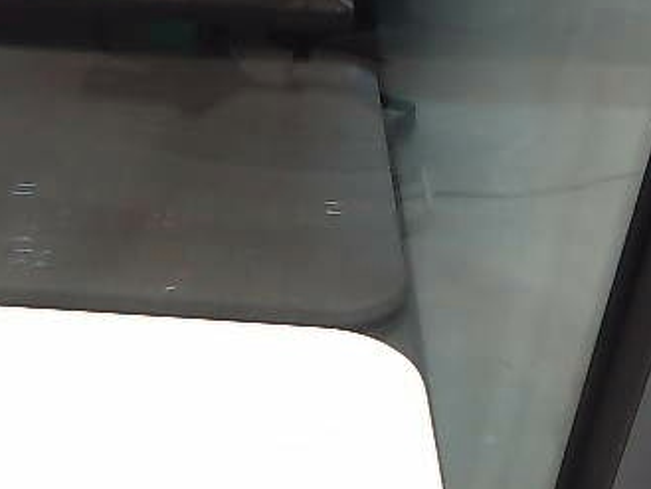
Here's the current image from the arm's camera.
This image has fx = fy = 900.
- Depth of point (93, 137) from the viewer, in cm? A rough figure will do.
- 68cm from the camera.
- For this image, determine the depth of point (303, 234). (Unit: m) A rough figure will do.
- Its depth is about 0.57m.
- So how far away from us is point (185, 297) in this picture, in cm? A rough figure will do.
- It's 49cm away.
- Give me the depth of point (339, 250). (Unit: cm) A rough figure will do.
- Approximately 56cm.
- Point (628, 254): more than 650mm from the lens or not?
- No
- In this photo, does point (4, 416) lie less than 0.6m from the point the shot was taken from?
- Yes
